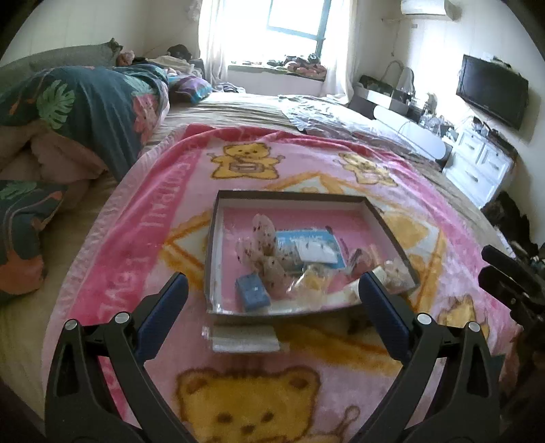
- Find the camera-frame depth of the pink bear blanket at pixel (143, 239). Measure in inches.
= 11.9
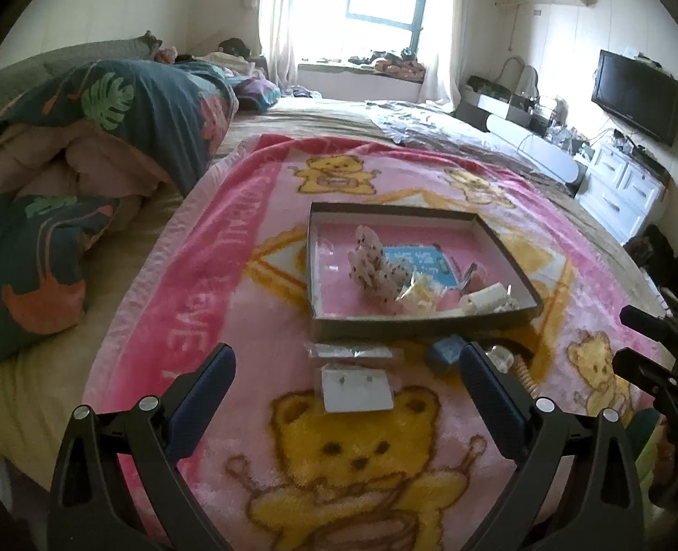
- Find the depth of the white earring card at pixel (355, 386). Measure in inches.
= 9.0
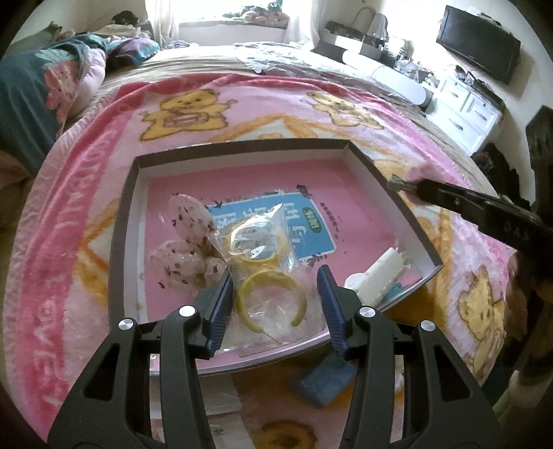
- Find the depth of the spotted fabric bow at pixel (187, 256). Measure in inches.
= 5.8
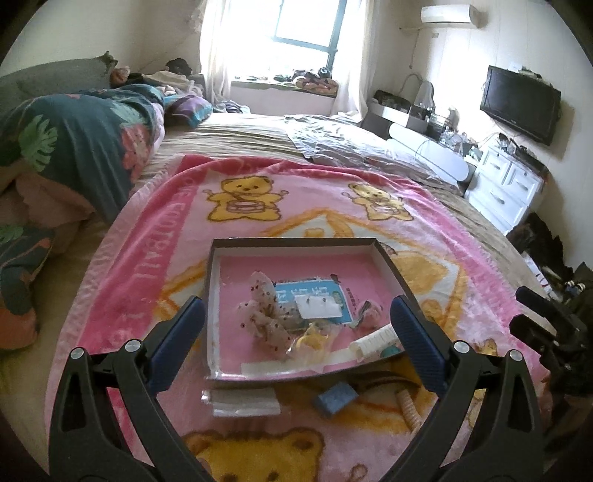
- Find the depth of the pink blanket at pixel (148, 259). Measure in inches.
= 13.4
